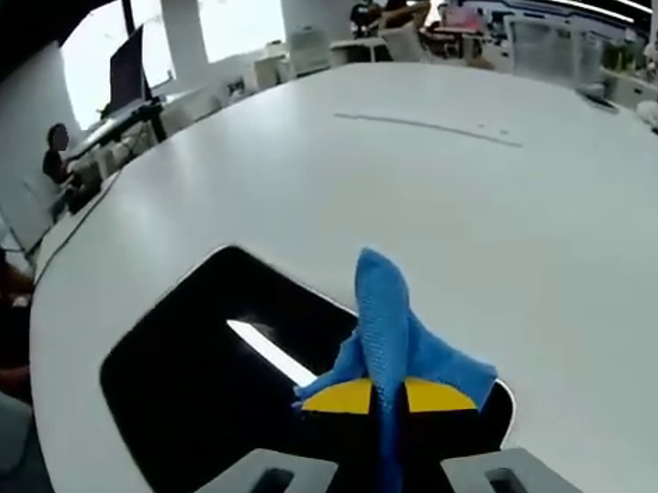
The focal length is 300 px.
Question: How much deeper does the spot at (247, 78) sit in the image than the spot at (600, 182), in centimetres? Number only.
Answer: 411.5

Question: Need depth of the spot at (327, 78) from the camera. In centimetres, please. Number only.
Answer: 78.5

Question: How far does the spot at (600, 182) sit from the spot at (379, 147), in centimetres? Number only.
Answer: 26.3

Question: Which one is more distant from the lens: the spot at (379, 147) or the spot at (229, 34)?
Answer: spot at (229, 34)

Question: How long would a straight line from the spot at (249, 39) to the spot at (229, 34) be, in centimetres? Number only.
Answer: 39.3

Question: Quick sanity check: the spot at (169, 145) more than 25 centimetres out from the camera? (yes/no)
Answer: yes

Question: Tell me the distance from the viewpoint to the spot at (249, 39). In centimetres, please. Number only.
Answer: 420.9

